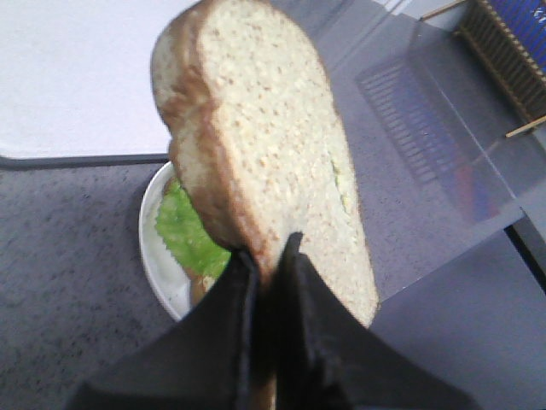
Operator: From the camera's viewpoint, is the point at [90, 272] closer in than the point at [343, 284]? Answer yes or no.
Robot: No.
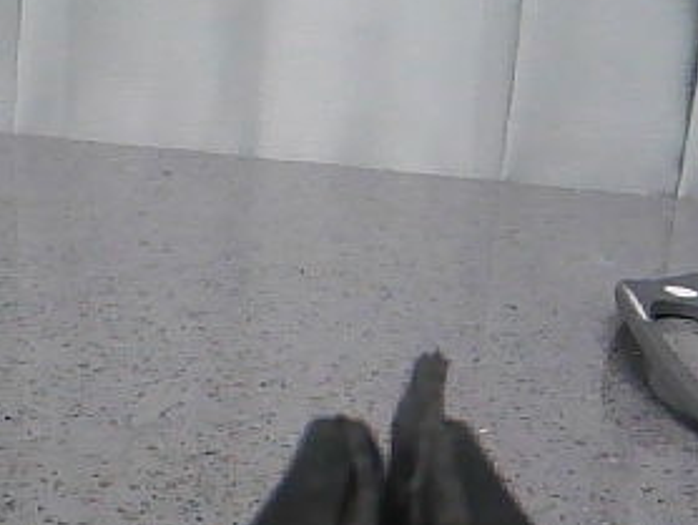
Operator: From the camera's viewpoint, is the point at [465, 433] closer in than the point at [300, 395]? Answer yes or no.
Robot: Yes.
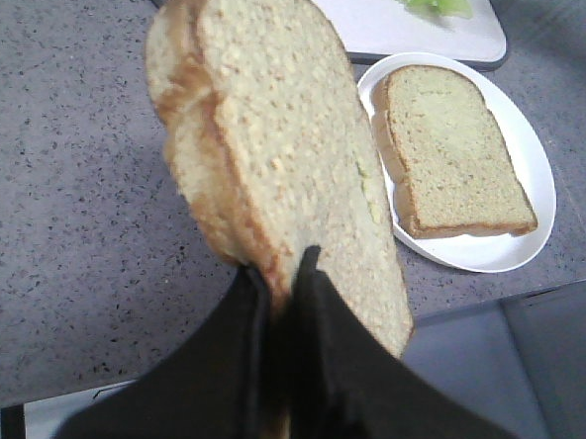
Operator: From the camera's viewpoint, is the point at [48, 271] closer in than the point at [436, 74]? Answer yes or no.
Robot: Yes.
